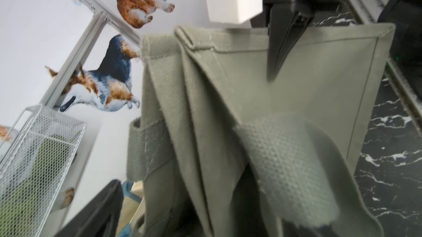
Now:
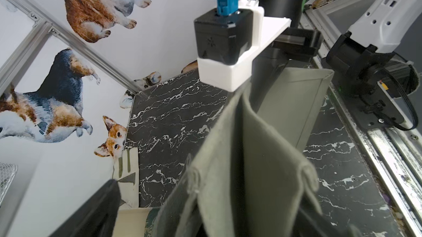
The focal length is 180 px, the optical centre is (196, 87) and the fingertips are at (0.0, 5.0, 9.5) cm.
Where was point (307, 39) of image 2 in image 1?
out of view
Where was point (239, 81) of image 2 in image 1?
[248, 12]
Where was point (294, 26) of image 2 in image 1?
out of view
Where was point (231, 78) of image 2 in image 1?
[238, 6]
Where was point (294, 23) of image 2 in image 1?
out of view
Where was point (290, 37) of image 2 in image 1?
out of view
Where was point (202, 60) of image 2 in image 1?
out of view
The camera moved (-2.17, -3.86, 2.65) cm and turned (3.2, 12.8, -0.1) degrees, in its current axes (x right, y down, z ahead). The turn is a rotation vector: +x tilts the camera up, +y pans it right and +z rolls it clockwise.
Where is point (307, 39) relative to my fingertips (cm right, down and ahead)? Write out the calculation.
In image 1: out of view, so can't triangulate
Depth ~ 15.9 cm
Right of the camera ~ 9.8 cm
Down from the camera ~ -4.0 cm
From the fingertips = (right, down, depth) - fingertips = (9.8, -4.0, 15.9) - (0.0, 5.0, 9.5) = (9.8, -9.0, 6.4) cm
Between the fingers? no
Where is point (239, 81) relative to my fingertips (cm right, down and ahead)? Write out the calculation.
In image 1: (248, 12)
Lens distortion: small, but non-square pixels can throw off triangulation
Depth ~ 12.6 cm
Right of the camera = (x - centre x) * depth / focal length = (239 - 196) * 12.6 / 180 = 3.0 cm
Down from the camera = (y - centre y) * depth / focal length = (81 - 87) * 12.6 / 180 = -0.4 cm
From the fingertips = (right, down, depth) - fingertips = (3.0, -0.4, 12.6) - (0.0, 5.0, 9.5) = (3.0, -5.4, 3.1) cm
Between the fingers? no
